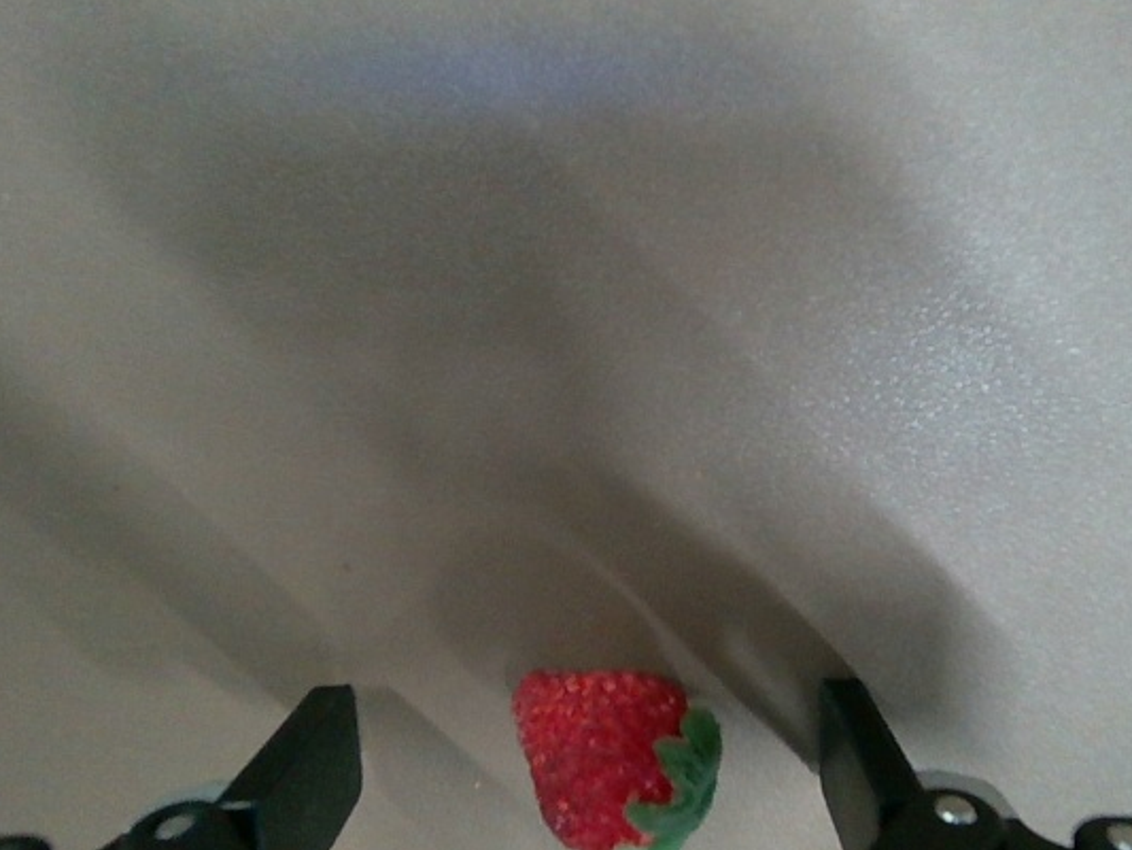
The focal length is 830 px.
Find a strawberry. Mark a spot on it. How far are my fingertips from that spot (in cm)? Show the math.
Where the fingertips would meet: pixel (590, 725), depth: about 16.4 cm
Strawberry: pixel (623, 757), depth: about 12.8 cm
Ahead = object depth - fingertip depth = 12.8 - 16.4 = -3.6 cm
Right of the fingertips: about 0.7 cm
Down from the fingertips: about -0.8 cm
Total distance = sqrt(ahead^2 + right^2 + down^2) = sqrt((-3.6)^2 + 0.7^2 + (-0.8)^2) = 3.8 cm
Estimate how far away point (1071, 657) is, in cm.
13.1
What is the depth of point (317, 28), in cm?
11.7
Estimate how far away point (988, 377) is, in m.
0.12
